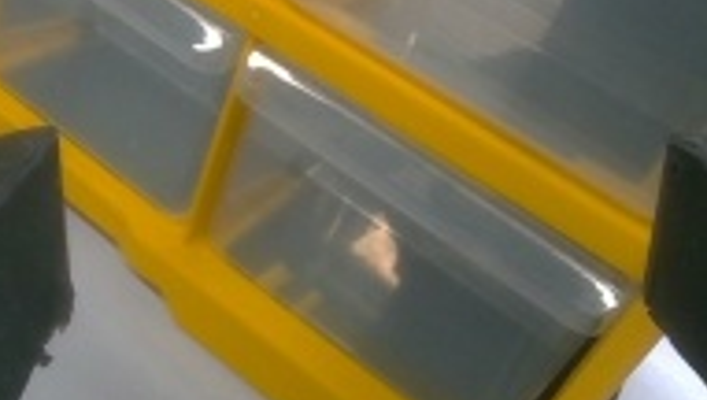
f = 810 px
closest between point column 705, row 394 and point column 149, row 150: Point column 149, row 150.
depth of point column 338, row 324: 258 mm.
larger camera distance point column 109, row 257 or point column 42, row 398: Point column 109, row 257.
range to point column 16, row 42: 285 mm.
